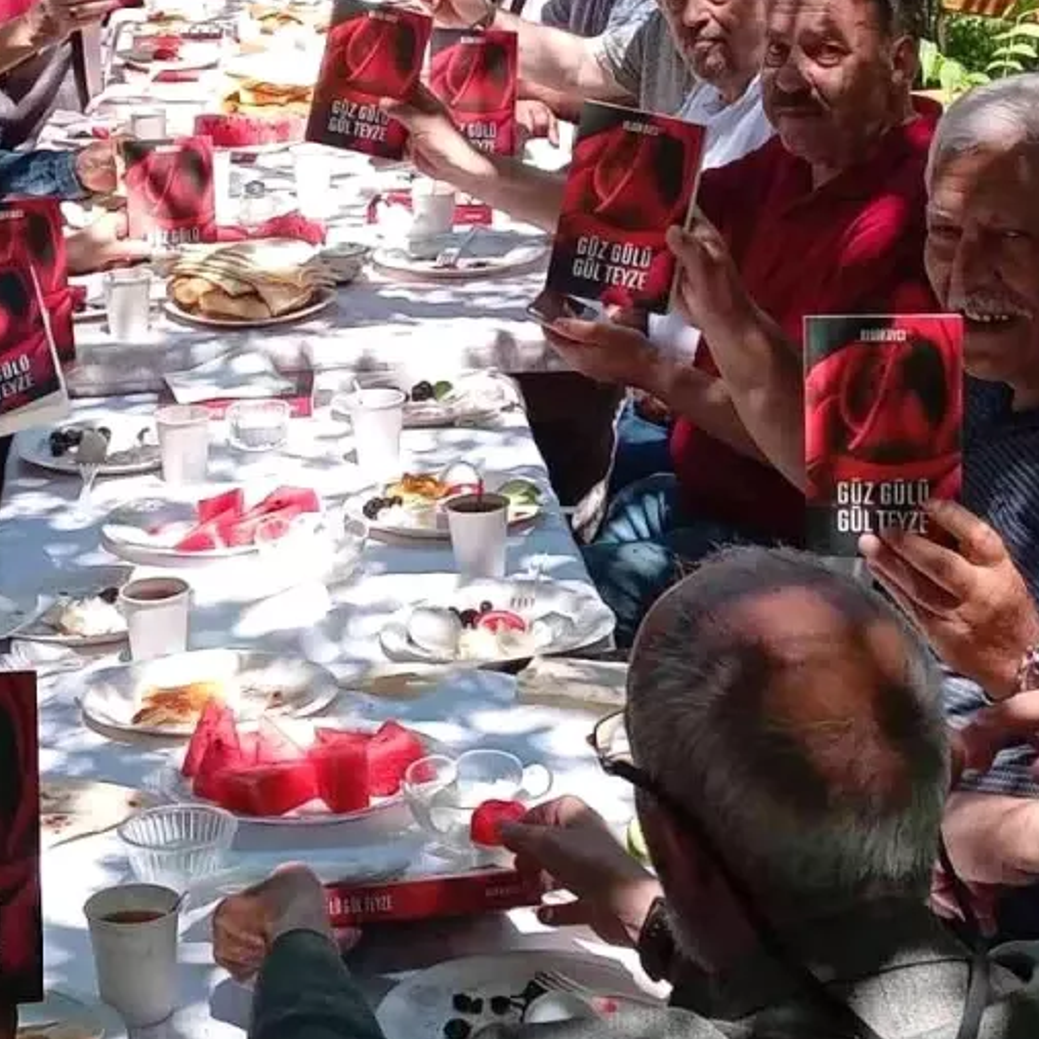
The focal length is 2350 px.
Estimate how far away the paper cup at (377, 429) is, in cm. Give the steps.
Endpoints: (378, 387), (375, 482)
True span ≈ 16.3 cm
Apparent span = √((378 − 375)² + (482 − 387)²) = 95 px
Distance from the camera = focal length × true span / apparent span = 2350 × 16.3 / 95 = 403.2 cm
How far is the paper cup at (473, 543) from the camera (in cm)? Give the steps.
Endpoints: (477, 491), (477, 581)
True span ≈ 13.6 cm
Apparent span = 581 − 491 = 90 px
Distance from the camera = focal length × true span / apparent span = 2350 × 13.6 / 90 = 355.1 cm
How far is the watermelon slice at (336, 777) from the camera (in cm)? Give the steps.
Endpoints: (340, 729), (340, 814)
True span ≈ 10.1 cm
Apparent span = 814 − 729 = 85 px
Distance from the camera = focal length × true span / apparent span = 2350 × 10.1 / 85 = 279.2 cm
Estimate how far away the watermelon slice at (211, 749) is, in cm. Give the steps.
Endpoints: (232, 708), (194, 791)
True span ≈ 11.3 cm
Apparent span = √((232 − 194)² + (791 − 708)²) = 91 px
Distance from the camera = focal length × true span / apparent span = 2350 × 11.3 / 91 = 291.8 cm
